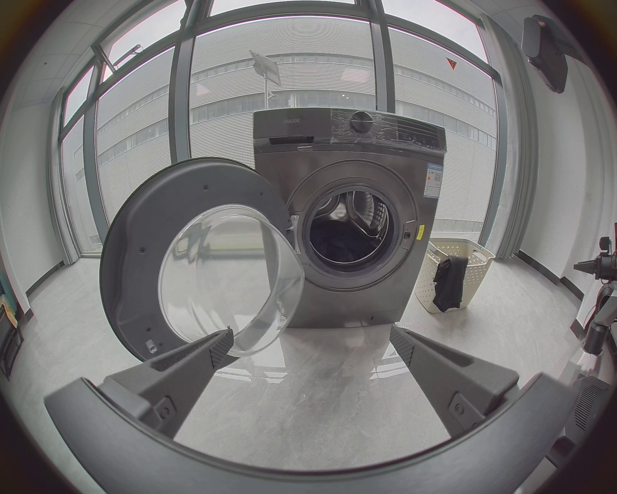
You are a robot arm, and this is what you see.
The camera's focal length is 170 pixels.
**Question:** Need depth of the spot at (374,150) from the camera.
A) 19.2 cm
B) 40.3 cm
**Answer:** B

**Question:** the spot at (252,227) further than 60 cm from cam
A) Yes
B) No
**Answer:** B

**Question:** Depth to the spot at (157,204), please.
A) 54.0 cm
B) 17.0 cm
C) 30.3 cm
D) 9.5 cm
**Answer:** B

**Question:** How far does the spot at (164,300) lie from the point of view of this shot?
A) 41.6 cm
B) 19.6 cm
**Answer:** B

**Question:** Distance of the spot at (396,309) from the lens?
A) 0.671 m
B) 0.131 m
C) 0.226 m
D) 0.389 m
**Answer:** A

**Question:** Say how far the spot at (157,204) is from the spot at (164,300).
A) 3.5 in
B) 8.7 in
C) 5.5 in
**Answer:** C

